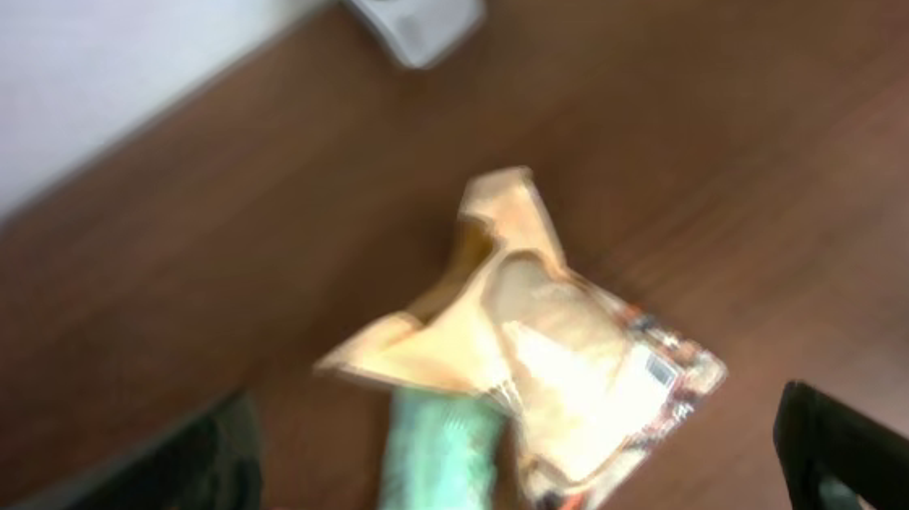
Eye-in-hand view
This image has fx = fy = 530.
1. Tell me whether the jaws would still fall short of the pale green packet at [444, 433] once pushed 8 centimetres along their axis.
yes
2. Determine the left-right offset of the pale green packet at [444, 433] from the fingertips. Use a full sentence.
The side offset from the fingertips to the pale green packet at [444, 433] works out to 4.4 centimetres to the left.
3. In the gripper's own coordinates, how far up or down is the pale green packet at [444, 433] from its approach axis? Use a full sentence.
Looking through the wrist camera, the vertical separation between the gripper's forward line and the pale green packet at [444, 433] is 17.2 centimetres down.
